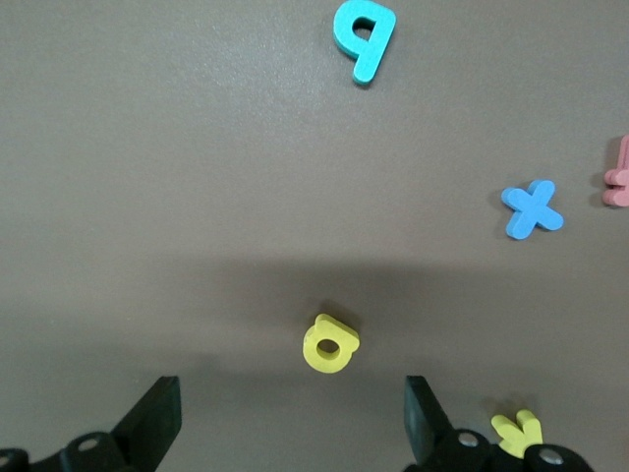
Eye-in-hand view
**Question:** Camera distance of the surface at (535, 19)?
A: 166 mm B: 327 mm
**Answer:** A

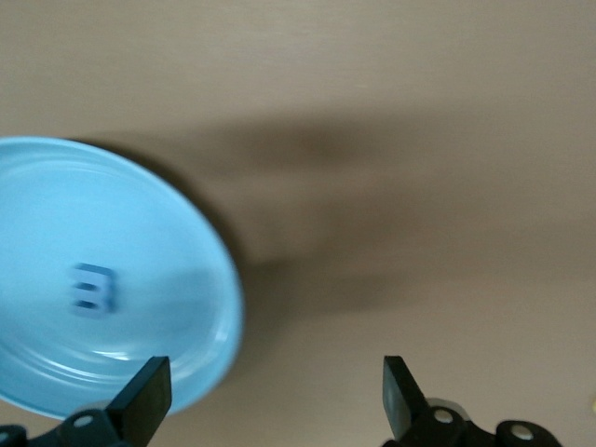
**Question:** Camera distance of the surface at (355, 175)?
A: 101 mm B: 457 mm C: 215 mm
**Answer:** C

